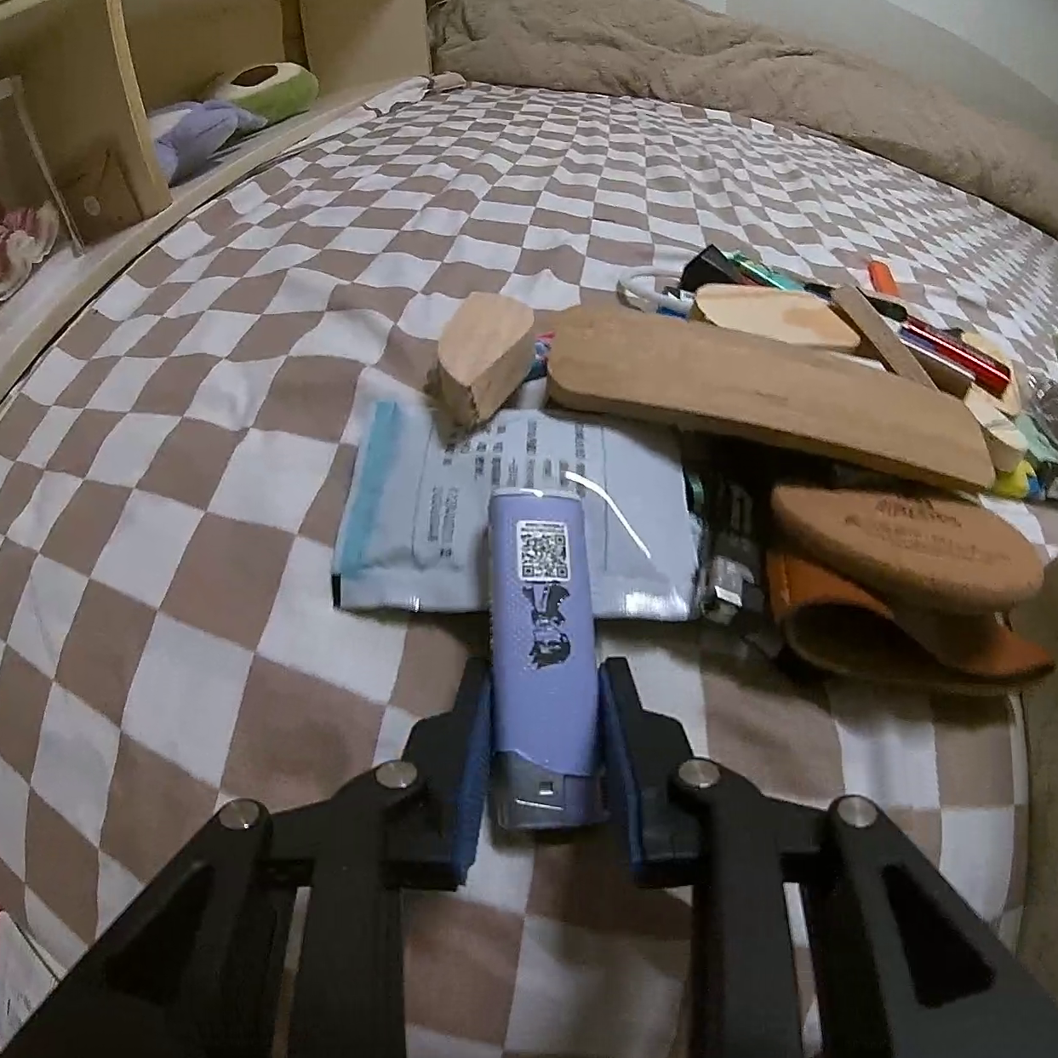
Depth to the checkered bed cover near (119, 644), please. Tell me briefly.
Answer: Depth: 0.118 m.
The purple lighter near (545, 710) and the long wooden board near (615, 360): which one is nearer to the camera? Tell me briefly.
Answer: Going with the purple lighter.
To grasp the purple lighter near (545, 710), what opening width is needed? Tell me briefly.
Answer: Close to 0.022 m.
